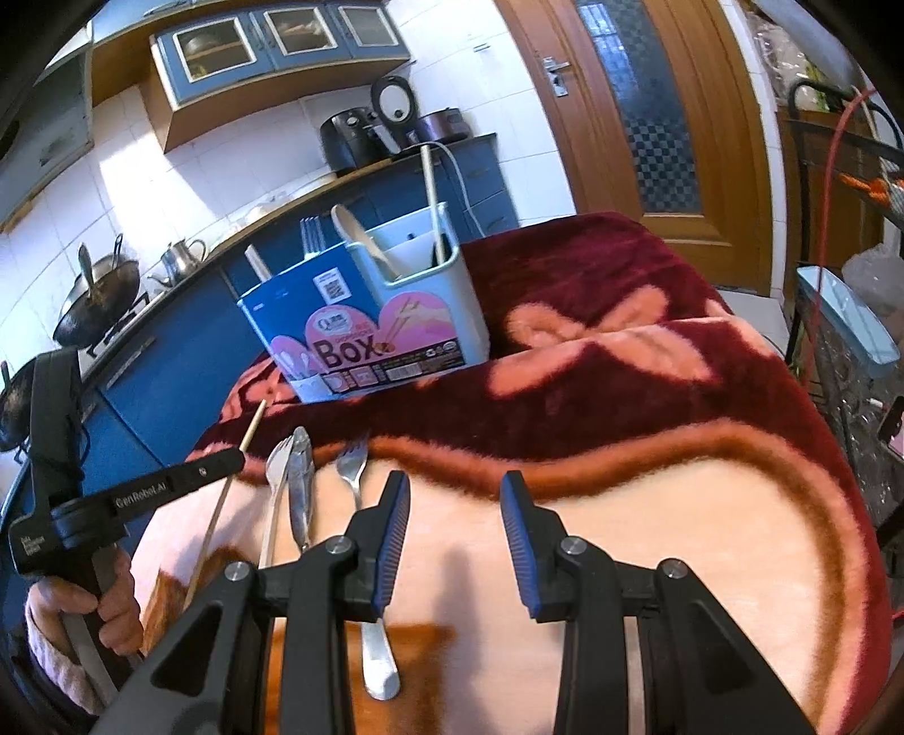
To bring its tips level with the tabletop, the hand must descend 3.6 cm.
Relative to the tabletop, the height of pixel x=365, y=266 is 9.4 cm.
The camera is 13.9 cm above the tabletop.
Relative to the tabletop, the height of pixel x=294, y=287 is 10.3 cm.
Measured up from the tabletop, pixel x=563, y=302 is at 0.0 cm.
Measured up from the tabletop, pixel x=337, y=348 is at 4.6 cm.
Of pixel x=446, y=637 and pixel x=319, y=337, pixel x=446, y=637 is lower.
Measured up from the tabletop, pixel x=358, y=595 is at 7.4 cm.
